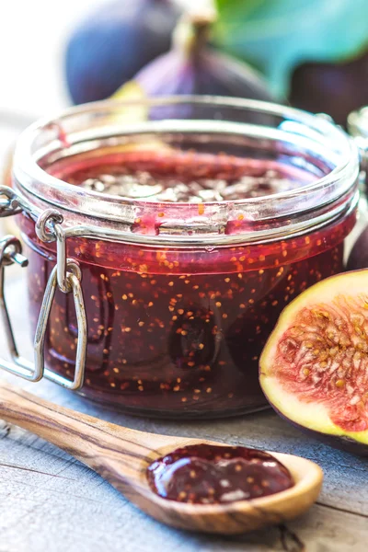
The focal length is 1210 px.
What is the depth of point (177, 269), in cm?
31.1
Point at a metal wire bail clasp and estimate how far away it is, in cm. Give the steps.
Position in the image: (65, 284)
Opposite edges: (52, 209), (67, 387)
Apparent span = sqrt((67 - 52)^2 + (387 - 209)^2) = 179 px
Real span ≈ 4.6 cm
Distance = focal length * real span / apparent span = 1210 * 4.6 / 179 = 31.1 cm
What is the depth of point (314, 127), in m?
0.373
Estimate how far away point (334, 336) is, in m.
0.324
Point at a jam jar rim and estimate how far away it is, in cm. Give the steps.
Position in the image: (123, 231)
Opposite edges: (16, 178), (358, 173)
Apparent span = sqrt((358 - 16)^2 + (178 - 173)^2) = 342 px
Real span ≈ 9.5 cm
Distance = focal length * real span / apparent span = 1210 * 9.5 / 342 = 33.6 cm
